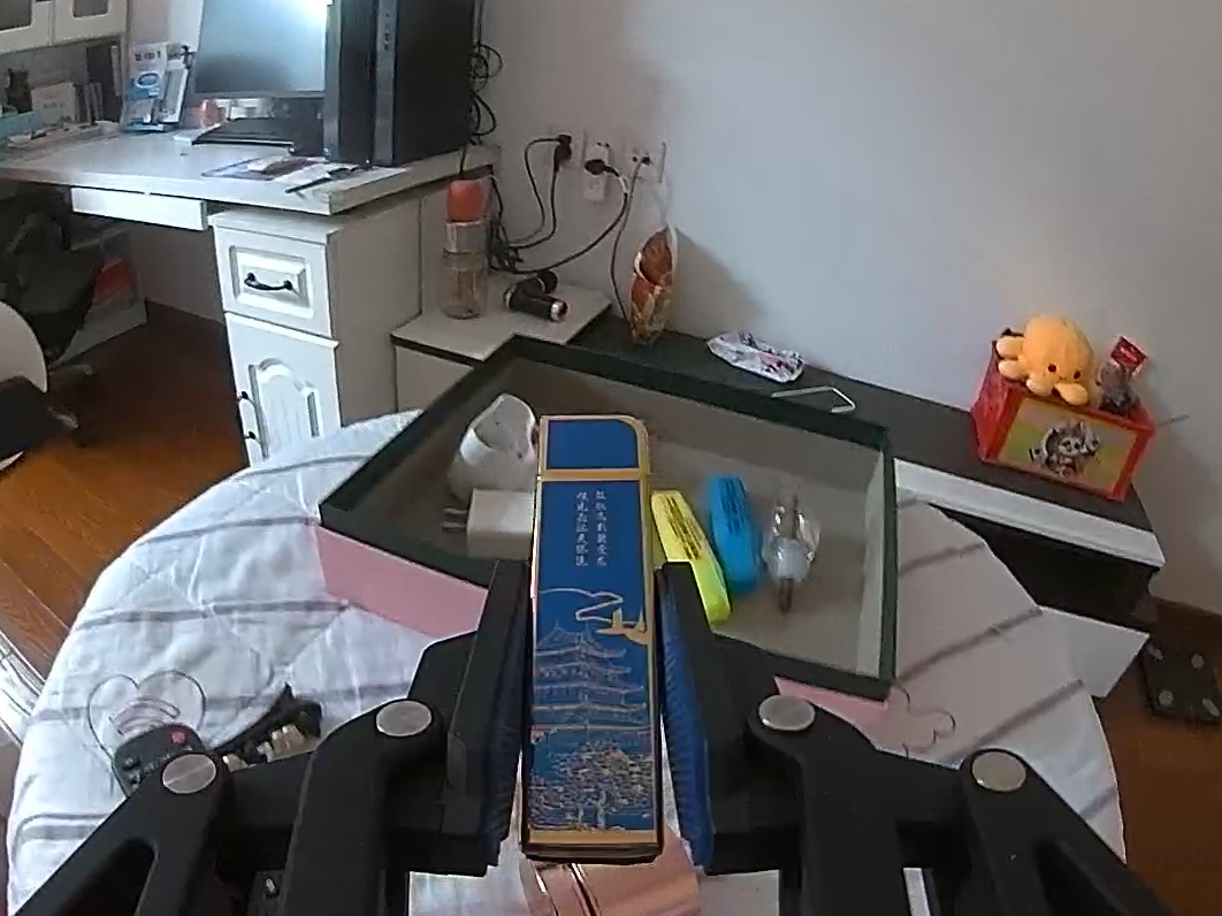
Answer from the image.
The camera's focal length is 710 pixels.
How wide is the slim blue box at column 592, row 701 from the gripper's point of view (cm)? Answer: 1.8 centimeters.
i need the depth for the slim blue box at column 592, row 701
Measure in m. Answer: 0.091 meters.
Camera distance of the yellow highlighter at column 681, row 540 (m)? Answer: 0.387 meters.
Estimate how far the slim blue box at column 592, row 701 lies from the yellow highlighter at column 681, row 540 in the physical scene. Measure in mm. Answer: 302 millimeters.
